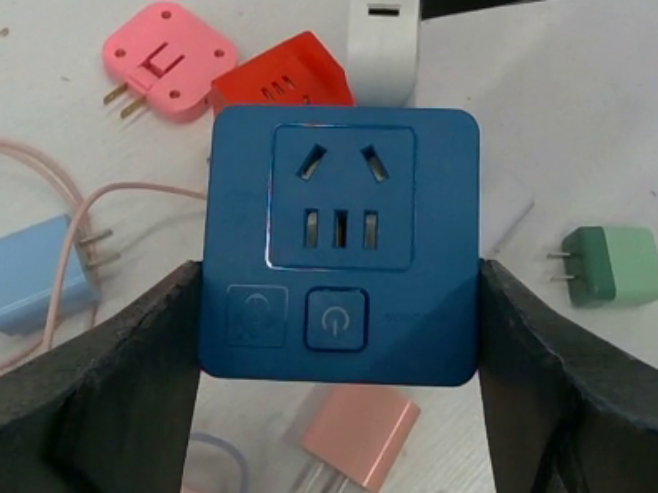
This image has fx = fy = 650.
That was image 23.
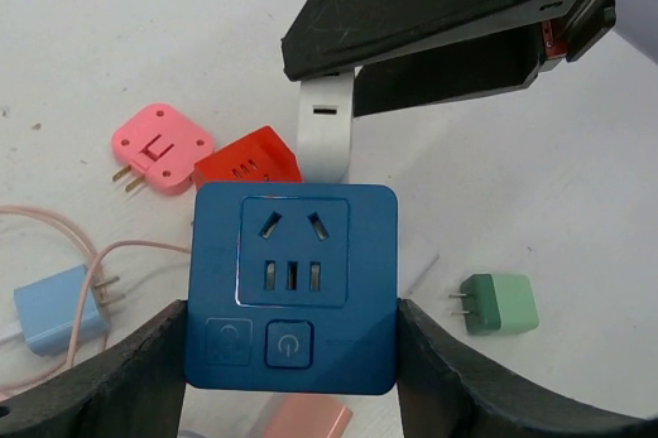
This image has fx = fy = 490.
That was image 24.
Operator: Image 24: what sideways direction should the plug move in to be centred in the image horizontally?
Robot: Right
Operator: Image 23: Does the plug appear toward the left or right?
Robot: Left
